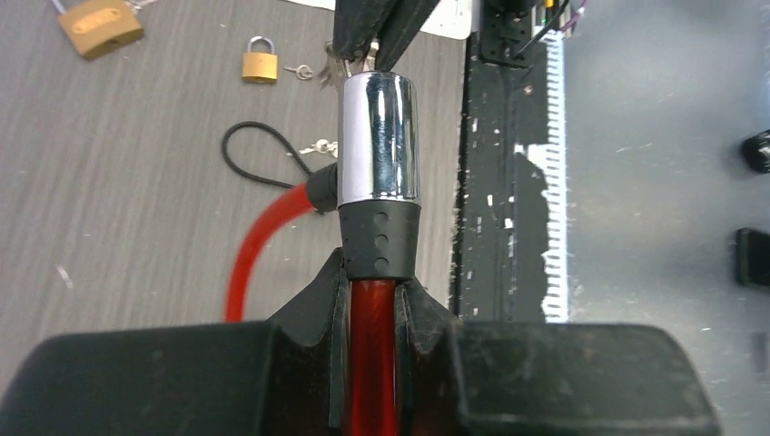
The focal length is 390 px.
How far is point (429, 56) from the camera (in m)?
0.49
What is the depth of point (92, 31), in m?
0.41
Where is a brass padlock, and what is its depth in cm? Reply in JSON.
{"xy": [261, 63], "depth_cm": 43.4}
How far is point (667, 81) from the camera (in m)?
0.55
